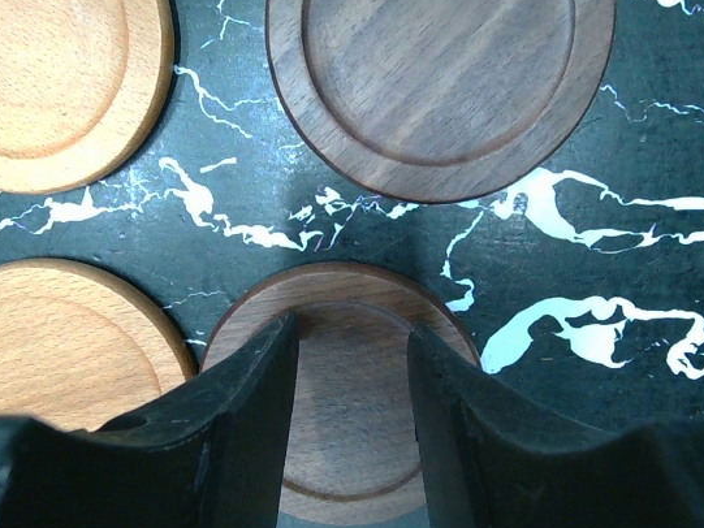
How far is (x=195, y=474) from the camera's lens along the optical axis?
61mm

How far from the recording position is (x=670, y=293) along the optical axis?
0.150 metres

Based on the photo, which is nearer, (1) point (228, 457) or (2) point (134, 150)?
(1) point (228, 457)

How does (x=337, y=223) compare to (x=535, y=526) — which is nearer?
(x=535, y=526)

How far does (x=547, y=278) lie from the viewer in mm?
151

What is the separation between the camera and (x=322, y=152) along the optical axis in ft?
0.455

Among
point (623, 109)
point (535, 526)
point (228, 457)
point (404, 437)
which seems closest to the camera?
point (535, 526)

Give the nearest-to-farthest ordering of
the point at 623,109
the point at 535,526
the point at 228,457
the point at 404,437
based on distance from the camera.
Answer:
the point at 535,526
the point at 228,457
the point at 623,109
the point at 404,437

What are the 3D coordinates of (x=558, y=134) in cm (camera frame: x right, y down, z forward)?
(5.5, -3.4, 13.5)

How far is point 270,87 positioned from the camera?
143mm

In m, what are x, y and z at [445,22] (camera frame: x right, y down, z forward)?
(0.024, -0.062, 0.131)

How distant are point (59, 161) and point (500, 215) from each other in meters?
0.127

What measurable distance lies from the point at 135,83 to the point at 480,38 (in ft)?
0.303

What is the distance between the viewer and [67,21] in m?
0.136

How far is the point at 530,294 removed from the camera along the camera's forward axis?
153 millimetres

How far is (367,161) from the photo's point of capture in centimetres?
13.9

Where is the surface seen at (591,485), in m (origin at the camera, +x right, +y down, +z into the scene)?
(0.019, 0.018, 0.040)

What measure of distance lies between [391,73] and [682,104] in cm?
8.1

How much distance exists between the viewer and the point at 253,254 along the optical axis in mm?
155

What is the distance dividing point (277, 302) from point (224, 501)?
0.079 metres

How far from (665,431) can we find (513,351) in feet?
0.423

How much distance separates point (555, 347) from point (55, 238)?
0.519 feet

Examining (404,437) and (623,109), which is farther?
(404,437)
